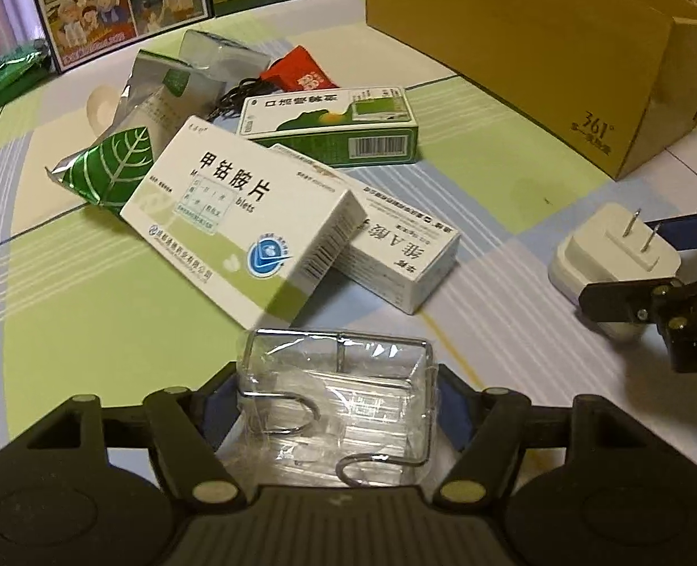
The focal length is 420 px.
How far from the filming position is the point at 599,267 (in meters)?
0.173

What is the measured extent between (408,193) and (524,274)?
0.280 feet

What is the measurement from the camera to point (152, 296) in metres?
0.207

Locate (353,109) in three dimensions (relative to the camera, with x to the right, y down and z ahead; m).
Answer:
(0.004, -0.111, 0.256)

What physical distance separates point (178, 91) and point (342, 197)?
0.186m

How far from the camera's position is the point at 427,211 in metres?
0.240

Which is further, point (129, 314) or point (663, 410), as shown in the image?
point (129, 314)

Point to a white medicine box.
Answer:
(241,212)

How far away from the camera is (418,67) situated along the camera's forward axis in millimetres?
356

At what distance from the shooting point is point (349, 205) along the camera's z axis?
6.79 inches

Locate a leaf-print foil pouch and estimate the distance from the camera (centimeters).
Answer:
[117,167], 22.2 centimeters

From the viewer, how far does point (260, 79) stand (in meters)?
0.302

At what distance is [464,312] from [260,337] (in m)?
0.100

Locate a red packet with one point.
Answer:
[301,74]

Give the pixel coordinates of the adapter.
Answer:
(610, 246)

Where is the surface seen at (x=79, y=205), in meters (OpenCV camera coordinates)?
(-0.191, -0.054, 0.254)

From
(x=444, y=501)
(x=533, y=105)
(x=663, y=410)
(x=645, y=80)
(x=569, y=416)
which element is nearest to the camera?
(x=444, y=501)

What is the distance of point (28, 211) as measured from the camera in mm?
251

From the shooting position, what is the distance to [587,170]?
26.5 cm

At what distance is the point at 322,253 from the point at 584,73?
8.88 inches

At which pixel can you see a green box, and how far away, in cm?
(332,125), 24.6 cm
